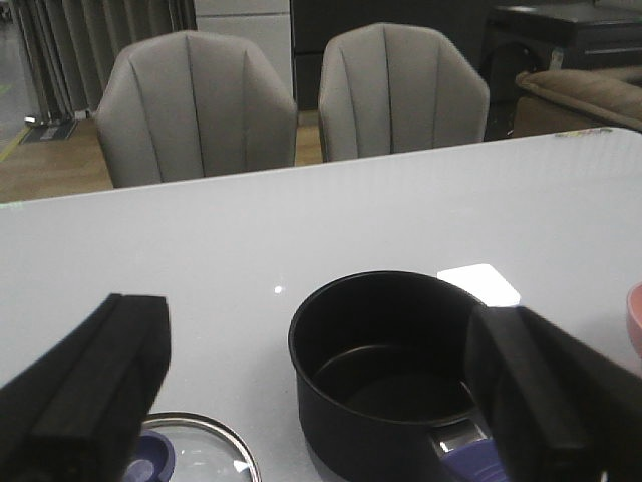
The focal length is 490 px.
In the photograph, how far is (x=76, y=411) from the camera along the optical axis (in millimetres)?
74

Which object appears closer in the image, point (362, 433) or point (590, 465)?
point (590, 465)

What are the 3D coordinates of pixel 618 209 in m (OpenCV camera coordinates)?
(0.442, -0.014, 0.739)

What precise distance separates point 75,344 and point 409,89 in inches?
53.93

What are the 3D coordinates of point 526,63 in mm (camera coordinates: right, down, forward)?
(852, -646, 2069)

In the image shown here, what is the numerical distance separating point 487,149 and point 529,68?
4.301 ft

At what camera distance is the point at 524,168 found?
877 mm

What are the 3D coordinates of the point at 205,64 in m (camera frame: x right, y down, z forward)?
(-0.299, -0.393, 1.265)

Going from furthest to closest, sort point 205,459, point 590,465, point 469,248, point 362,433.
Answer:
point 469,248 > point 205,459 > point 362,433 > point 590,465

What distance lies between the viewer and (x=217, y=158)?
4.350 feet

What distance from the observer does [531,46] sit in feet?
6.723

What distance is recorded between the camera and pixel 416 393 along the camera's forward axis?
1.419 ft

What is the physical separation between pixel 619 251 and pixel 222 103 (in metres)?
0.969

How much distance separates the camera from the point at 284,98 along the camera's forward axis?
1.237 meters

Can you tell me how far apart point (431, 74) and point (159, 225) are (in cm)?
93.0

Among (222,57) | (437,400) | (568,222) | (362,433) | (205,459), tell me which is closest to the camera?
(362,433)

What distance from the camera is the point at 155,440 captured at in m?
0.339

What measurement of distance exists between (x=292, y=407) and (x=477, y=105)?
3.612ft

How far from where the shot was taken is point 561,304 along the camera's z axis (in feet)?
1.785

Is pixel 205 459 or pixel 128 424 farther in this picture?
pixel 205 459

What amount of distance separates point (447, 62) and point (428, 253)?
86.3 centimetres

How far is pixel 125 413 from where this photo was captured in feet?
0.273
